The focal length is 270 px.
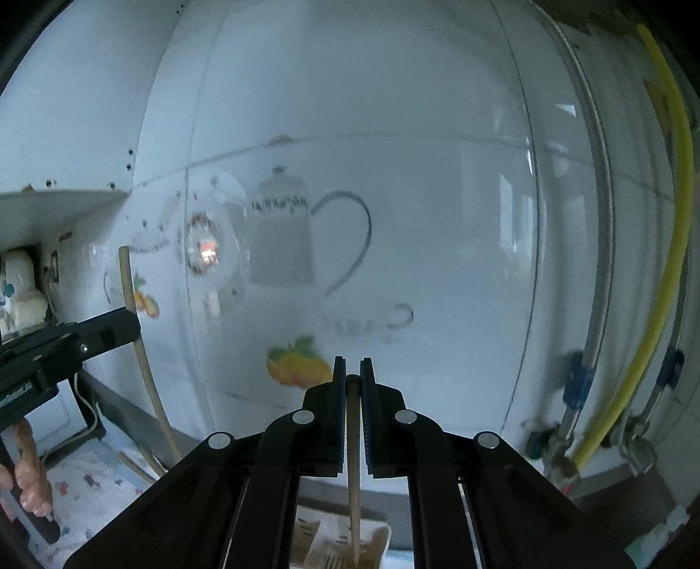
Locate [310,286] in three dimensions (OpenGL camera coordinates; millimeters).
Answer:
(-31, 9, -220)

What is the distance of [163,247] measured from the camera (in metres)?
0.253

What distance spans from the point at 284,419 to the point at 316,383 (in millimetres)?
167

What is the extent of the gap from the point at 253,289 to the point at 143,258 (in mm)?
181

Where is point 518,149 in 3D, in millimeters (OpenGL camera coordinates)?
(134, 118, -159)

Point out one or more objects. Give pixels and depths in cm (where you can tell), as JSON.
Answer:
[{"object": "yellow hose", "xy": [670, 263]}, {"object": "white holder", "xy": [379, 541]}, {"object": "glossy tiled wall", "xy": [438, 219], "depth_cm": 18.7}, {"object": "patterned cloth", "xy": [92, 477]}, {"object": "shelf", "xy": [57, 201]}, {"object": "thin wooden handle", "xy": [355, 482]}]

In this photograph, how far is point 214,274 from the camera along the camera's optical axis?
241 mm

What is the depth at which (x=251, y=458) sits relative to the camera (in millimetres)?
64

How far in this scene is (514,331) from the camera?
18.8 cm

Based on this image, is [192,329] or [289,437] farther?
[192,329]

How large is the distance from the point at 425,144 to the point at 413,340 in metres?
0.155

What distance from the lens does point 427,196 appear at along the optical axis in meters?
0.185

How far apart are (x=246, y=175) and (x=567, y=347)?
1.070 ft

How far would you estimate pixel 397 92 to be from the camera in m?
0.171

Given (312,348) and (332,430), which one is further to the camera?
(312,348)

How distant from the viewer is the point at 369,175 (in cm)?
19.1

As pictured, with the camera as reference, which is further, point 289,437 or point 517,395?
point 517,395

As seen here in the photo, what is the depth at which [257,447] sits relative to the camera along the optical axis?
63mm
